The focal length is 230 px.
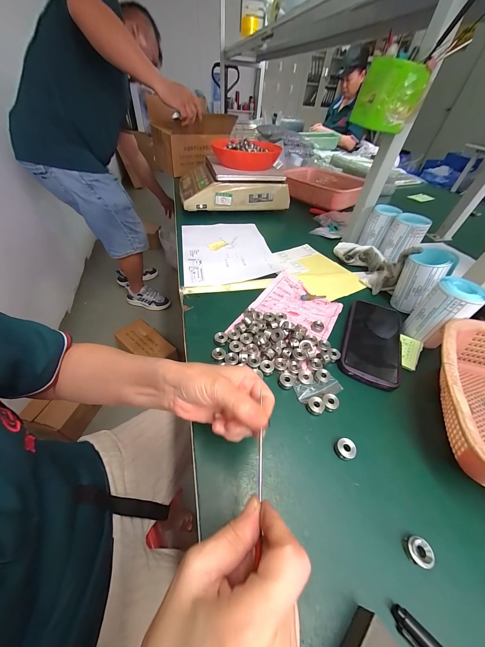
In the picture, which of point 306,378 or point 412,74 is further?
point 412,74

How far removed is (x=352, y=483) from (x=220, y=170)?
79.3 centimetres

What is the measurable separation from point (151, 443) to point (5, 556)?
309 millimetres

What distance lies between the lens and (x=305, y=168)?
35.58 inches

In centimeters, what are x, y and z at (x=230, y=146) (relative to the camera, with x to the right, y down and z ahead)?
(-3.7, -53.1, 67.7)

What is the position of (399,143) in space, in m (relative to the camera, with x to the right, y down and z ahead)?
(0.294, -0.338, 0.423)

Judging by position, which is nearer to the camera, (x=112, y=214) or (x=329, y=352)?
(x=329, y=352)

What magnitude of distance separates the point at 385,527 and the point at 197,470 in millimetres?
183

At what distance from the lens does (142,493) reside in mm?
398

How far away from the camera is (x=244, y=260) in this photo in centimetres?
51.8

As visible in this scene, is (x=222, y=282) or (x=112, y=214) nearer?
(x=222, y=282)

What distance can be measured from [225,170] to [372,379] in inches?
26.81

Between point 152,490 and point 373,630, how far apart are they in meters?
0.374

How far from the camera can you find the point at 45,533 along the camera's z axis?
0.211 metres

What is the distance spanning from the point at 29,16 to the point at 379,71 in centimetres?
97.0

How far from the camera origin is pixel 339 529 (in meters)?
0.207

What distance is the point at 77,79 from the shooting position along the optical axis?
68.1 cm

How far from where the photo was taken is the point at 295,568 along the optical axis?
0.113 meters

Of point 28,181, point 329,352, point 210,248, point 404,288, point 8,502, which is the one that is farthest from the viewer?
point 28,181

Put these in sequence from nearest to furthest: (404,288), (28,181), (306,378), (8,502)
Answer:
(8,502) < (306,378) < (404,288) < (28,181)

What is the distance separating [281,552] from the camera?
117mm

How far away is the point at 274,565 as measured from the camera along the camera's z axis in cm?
11.4

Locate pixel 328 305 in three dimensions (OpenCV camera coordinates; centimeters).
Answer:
(16.0, -3.2, 41.8)
